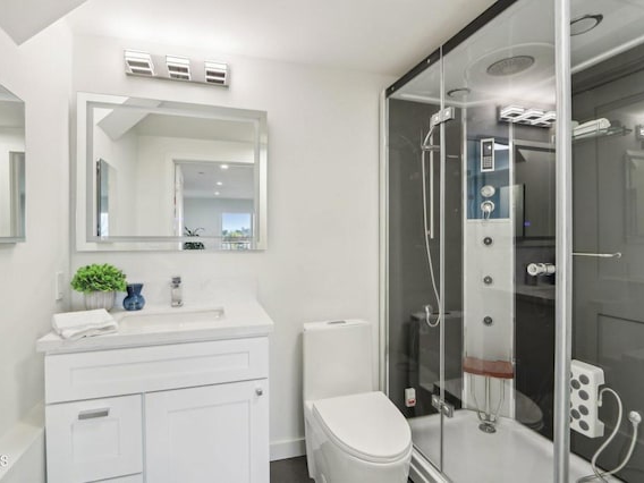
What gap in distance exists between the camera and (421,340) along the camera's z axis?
214 centimetres

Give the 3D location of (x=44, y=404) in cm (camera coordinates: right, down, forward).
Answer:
(-114, 67, 147)

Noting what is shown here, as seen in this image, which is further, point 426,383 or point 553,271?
point 426,383

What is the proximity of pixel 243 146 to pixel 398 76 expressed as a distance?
3.85ft

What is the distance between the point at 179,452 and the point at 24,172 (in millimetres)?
1263

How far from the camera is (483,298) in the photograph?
68.4 inches

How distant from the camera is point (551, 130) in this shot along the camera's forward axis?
1.32m

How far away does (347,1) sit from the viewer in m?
1.65

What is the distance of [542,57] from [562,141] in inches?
14.9

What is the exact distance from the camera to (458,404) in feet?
6.05

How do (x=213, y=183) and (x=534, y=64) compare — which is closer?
(x=534, y=64)

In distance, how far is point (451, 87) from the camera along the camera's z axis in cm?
184

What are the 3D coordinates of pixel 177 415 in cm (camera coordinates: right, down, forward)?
(-61, 73, 150)

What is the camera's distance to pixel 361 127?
2334 millimetres

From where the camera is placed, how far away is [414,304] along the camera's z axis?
2.17m

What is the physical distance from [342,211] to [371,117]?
0.66 m

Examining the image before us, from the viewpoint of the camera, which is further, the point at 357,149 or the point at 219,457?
the point at 357,149

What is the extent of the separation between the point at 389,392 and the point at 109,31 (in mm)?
2631

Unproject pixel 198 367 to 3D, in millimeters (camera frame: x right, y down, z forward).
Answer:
(-529, 544, 1532)

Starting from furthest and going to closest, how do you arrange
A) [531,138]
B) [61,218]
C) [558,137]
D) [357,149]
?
[357,149] > [61,218] > [531,138] > [558,137]

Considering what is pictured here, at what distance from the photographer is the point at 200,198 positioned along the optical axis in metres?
2.03

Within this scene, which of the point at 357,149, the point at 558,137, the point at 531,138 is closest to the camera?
the point at 558,137

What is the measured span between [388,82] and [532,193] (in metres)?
1.34
